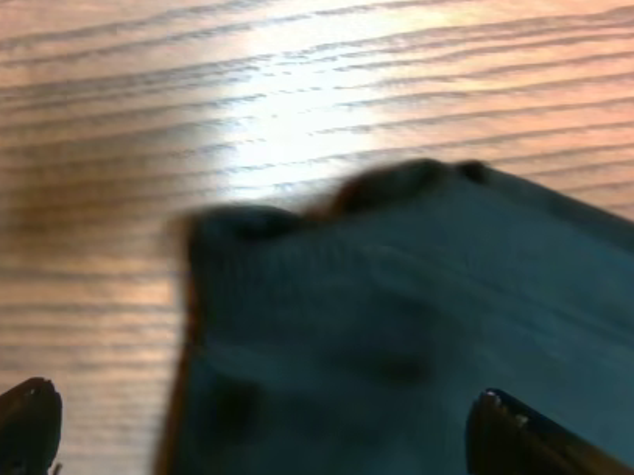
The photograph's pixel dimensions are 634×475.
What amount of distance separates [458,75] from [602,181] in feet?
0.209

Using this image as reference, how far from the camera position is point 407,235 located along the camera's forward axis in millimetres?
157

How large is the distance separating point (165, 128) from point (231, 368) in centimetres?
7.3

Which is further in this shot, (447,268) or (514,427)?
(447,268)

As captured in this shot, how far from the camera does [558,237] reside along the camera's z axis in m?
0.167

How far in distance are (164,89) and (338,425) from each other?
0.375 ft

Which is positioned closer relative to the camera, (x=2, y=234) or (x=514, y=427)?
(x=514, y=427)

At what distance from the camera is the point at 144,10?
13.3 centimetres

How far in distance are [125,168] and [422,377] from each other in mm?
112

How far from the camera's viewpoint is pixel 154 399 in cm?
14.7

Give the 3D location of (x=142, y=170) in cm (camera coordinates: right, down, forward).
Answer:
(-4.9, -1.9, 13.8)

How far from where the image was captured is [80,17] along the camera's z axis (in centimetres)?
12.8

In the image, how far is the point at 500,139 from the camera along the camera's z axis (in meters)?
0.167

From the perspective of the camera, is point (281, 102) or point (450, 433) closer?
point (281, 102)

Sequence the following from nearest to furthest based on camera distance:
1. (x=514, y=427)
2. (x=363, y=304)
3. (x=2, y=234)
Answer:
(x=514, y=427) → (x=2, y=234) → (x=363, y=304)

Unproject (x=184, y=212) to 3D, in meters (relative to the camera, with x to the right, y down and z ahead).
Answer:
(-0.038, -0.007, 0.142)

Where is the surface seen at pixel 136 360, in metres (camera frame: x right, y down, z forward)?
(-0.053, 0.036, 0.144)

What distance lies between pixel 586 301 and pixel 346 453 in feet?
0.304

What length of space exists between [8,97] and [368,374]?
13.1cm

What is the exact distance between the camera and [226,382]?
0.151 m

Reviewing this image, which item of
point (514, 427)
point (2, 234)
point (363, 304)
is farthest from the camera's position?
point (363, 304)

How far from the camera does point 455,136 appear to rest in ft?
0.533

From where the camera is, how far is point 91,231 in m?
0.136
